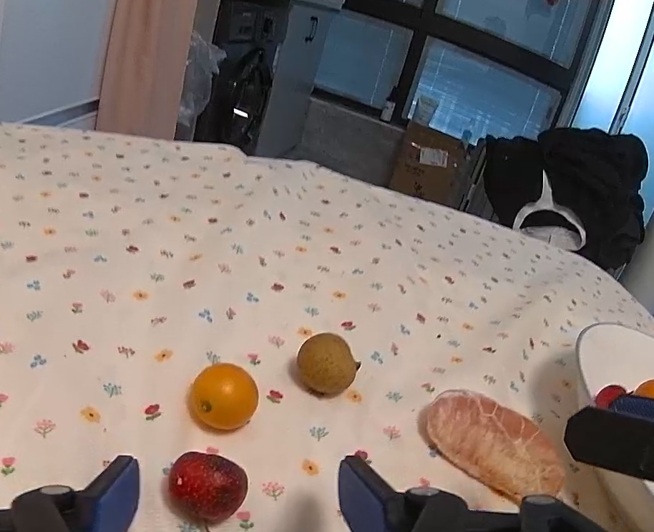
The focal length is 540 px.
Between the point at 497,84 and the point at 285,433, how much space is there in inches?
108.65

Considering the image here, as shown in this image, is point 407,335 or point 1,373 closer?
point 1,373

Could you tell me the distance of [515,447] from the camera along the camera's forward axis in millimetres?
219

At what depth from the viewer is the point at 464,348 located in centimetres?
30.3

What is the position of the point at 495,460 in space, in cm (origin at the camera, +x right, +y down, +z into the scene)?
(7.7, 8.2, 21.6)

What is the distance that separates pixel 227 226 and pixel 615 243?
107.8cm

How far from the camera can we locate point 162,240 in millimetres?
304

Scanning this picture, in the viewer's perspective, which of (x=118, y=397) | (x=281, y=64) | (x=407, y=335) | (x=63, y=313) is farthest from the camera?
(x=281, y=64)

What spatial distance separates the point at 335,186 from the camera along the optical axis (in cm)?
46.6

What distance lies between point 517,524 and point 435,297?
266 millimetres

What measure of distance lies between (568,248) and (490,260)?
0.832 m

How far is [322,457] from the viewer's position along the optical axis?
0.201 metres

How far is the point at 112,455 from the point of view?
16.6 centimetres

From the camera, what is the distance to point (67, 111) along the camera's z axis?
966 mm

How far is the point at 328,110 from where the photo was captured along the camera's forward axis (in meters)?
2.752

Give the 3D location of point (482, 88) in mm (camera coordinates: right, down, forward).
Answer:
(837, -944, 2630)

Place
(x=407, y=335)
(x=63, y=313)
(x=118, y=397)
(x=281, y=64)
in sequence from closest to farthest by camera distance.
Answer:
(x=118, y=397), (x=63, y=313), (x=407, y=335), (x=281, y=64)

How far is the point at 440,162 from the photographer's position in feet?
8.017

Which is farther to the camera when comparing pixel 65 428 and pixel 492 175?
pixel 492 175

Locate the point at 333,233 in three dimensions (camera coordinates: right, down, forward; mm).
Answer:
(5, -23, 383)

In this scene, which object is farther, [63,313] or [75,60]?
[75,60]

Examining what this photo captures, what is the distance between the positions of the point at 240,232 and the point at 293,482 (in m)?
0.186

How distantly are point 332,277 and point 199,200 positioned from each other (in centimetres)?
11.4
